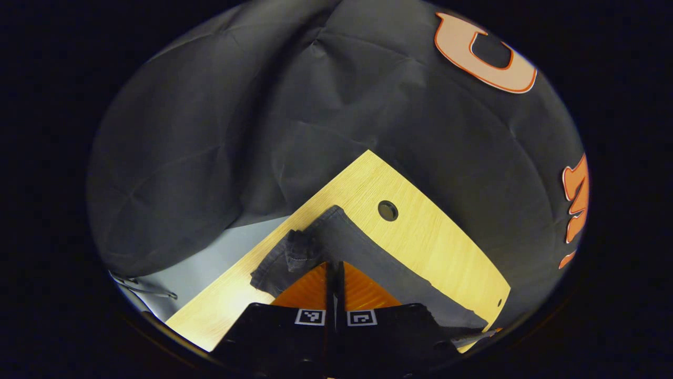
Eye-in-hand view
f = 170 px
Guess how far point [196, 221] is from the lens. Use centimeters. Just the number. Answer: 55.8
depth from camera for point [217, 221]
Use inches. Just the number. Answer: 27.8
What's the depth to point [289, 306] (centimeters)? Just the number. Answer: 8.0
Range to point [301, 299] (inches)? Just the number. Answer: 3.5
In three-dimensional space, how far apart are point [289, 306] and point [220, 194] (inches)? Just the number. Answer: 26.4
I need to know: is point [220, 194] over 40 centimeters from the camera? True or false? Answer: true
